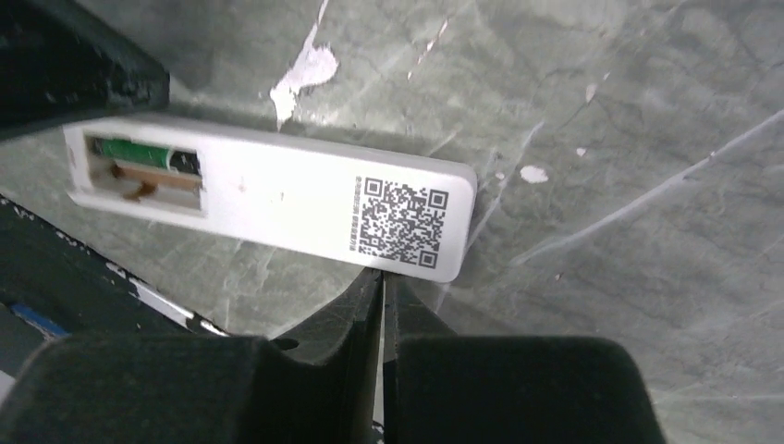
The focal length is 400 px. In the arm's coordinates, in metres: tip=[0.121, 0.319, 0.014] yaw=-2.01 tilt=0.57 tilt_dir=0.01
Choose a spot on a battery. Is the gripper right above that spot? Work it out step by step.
Battery: at (175, 161)
Spot straight below the gripper: (387, 264)
Gap right in the image ≈ -0.067 m
Gap up in the image ≈ 0.041 m
Image right, in the arm's axes = (cos(yaw), sin(yaw)) = (cos(-2.01), sin(-2.01)) = (-0.425, -0.905)
Image up, in the arm's axes = (-sin(yaw), cos(yaw)) = (0.905, -0.425)
Move = gap right × image right + gap up × image up = -0.067 × (-0.425, -0.905) + 0.041 × (0.905, -0.425) = (0.066, 0.043) m
Target = tip + move = (0.121, 0.319) + (0.066, 0.043) = (0.187, 0.362) m
Length of the move = √(0.066² + 0.043²) = 0.079 m
Lined up (within 0.02 m)? 0.079 ≥ 0.02, so no
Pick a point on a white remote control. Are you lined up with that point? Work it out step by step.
White remote control: at (361, 205)
Spot straight below the gripper: (387, 264)
Gap right in the image ≈ -0.002 m
Gap up in the image ≈ 0.030 m
Image right, in the arm's axes = (cos(yaw), sin(yaw)) = (cos(-2.01), sin(-2.01)) = (-0.425, -0.905)
Image up, in the arm's axes = (-sin(yaw), cos(yaw)) = (0.905, -0.425)
Move = gap right × image right + gap up × image up = -0.002 × (-0.425, -0.905) + 0.030 × (0.905, -0.425) = (0.028, -0.011) m
Target = tip + move = (0.121, 0.319) + (0.028, -0.011) = (0.149, 0.308) m
Length of the move = √(0.028² + (-0.011)²) = 0.030 m
Lined up (within 0.02 m)? 0.030 ≥ 0.02, so no
